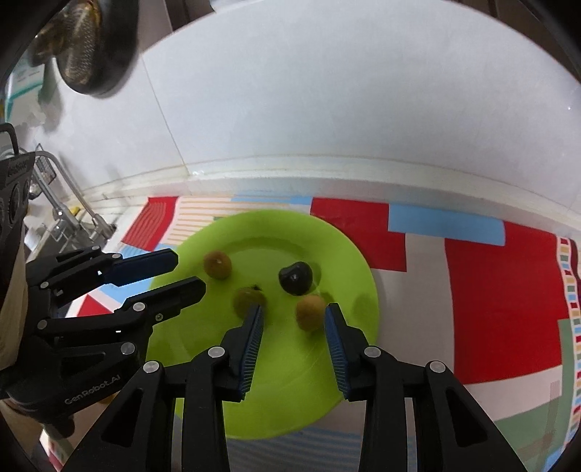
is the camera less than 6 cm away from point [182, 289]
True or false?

False

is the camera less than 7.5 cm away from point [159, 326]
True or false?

False

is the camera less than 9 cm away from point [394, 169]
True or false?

False

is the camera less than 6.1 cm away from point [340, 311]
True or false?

False

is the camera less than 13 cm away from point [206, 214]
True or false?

False

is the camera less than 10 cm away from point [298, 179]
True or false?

False

